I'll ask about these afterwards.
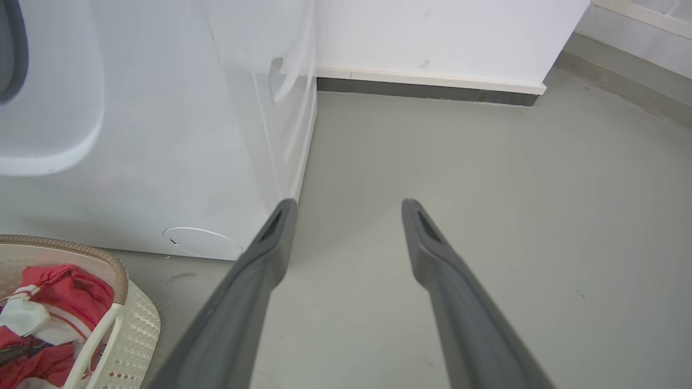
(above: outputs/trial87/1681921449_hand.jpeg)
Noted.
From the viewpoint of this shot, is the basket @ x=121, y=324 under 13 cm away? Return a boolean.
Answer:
false
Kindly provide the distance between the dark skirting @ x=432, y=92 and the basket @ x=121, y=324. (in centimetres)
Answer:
about 87.5 cm
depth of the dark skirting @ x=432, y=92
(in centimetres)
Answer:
about 82.1 cm
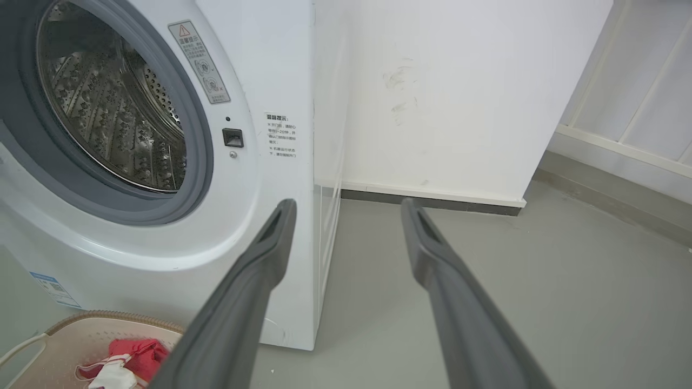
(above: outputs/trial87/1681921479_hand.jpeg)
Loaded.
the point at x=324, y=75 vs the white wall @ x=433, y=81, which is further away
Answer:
the white wall @ x=433, y=81
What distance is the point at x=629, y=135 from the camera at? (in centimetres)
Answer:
about 110.0 cm
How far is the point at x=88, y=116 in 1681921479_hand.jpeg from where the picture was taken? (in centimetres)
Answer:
about 56.6 cm
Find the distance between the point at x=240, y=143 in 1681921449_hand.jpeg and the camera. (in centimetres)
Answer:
about 23.9 cm
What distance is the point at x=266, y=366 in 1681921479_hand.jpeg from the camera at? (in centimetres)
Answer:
about 54.3 cm
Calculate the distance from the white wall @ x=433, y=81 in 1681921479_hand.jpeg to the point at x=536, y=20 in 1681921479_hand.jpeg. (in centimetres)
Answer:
about 28.8 cm
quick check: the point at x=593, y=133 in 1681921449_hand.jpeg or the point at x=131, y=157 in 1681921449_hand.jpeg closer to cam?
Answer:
the point at x=131, y=157 in 1681921449_hand.jpeg
